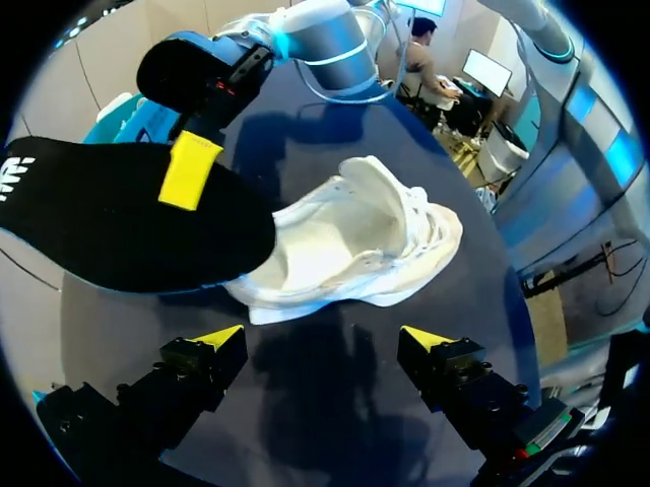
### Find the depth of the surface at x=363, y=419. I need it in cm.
Approximately 18.5 centimetres

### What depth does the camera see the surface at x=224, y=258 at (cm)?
Approximately 10.8 centimetres

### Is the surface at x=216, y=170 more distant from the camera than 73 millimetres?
Yep

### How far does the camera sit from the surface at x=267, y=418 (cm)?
Approximately 18.1 centimetres

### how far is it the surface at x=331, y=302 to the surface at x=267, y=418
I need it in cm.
Approximately 16.2 centimetres

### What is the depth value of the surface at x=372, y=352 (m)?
Approximately 0.222 metres

